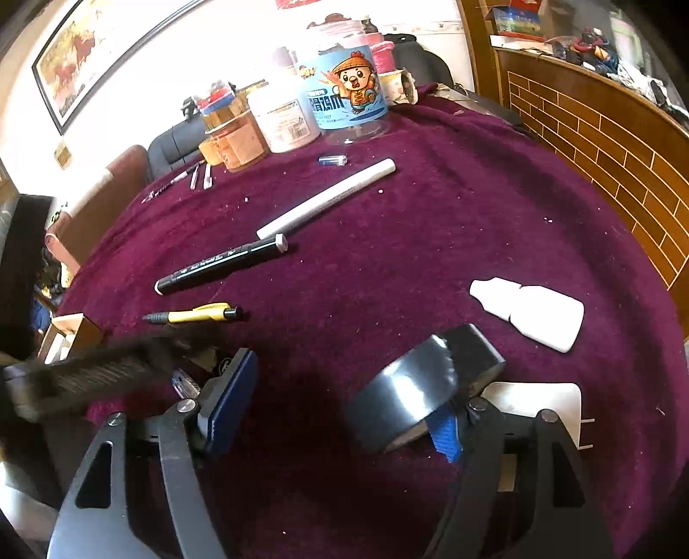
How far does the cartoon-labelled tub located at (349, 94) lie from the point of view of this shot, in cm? 25cm.
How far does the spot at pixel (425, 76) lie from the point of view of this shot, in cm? 95cm.
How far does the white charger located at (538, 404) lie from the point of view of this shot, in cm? 7cm.
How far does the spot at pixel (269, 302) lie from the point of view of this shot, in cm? 18cm.
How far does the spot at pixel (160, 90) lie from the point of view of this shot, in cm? 110cm.
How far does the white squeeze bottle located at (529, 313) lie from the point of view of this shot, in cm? 10cm.
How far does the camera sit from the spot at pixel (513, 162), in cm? 17cm.
